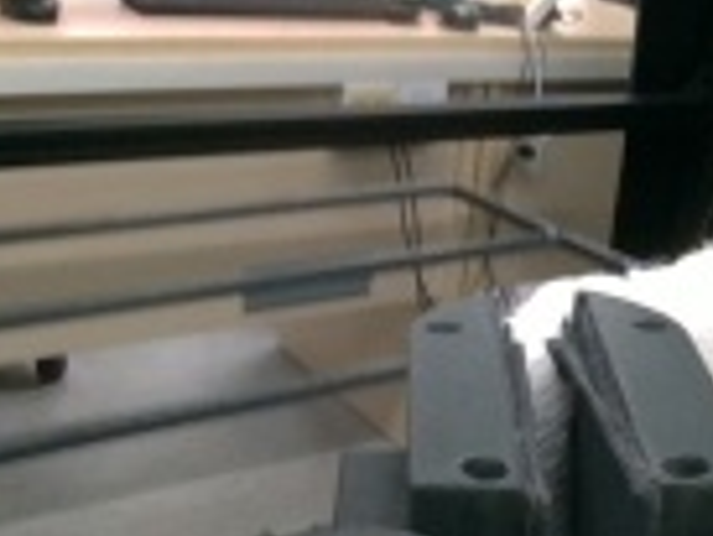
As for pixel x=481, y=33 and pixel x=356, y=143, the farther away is pixel x=481, y=33.
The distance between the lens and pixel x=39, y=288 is 1.45 m.
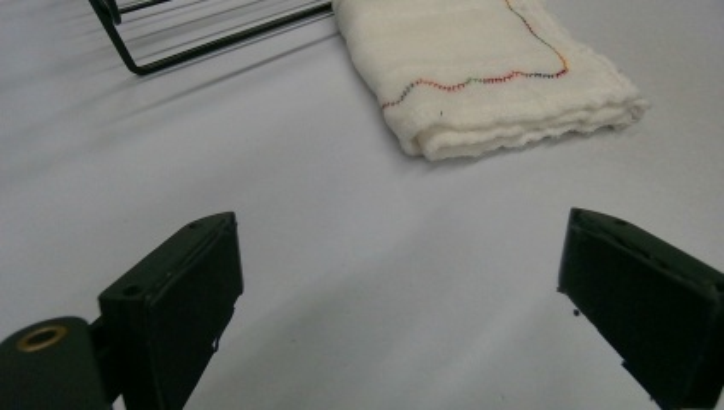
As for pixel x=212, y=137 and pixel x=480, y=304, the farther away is pixel x=212, y=137.
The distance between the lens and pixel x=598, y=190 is 0.17 m.
